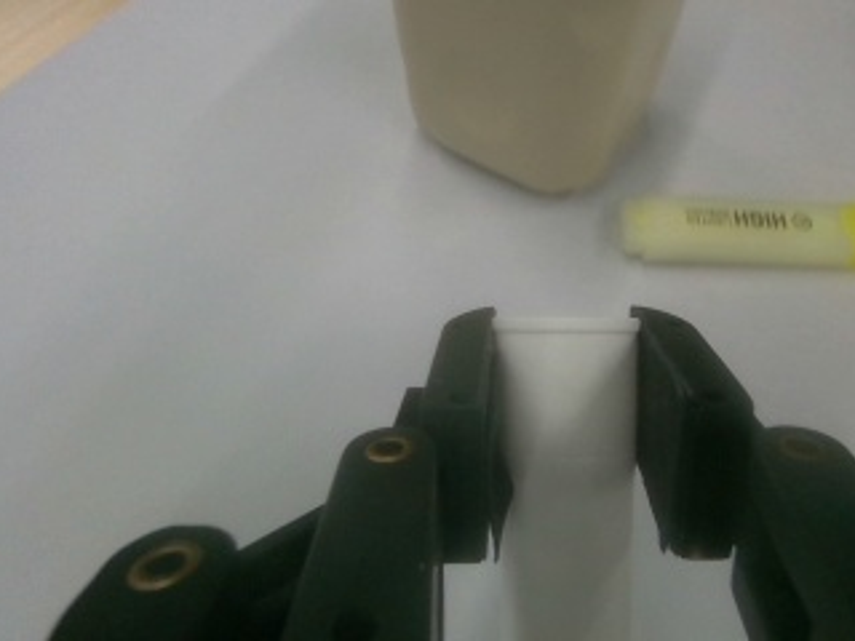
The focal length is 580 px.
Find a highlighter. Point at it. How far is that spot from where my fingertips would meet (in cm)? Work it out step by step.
Where the fingertips would meet: pixel (557, 359), depth ≈ 11.4 cm
Highlighter: pixel (730, 233), depth ≈ 20.3 cm
Ahead = object depth - fingertip depth = 20.3 - 11.4 = 8.9 cm
Right of the fingertips ≈ 6.8 cm
Down from the fingertips ≈ -3.8 cm
Total distance = sqrt(ahead^2 + right^2 + down^2) = sqrt(8.9^2 + 6.8^2 + (-3.8)^2) = 11.8 cm
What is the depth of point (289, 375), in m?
0.19
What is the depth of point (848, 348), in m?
0.20
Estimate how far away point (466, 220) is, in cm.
21.7
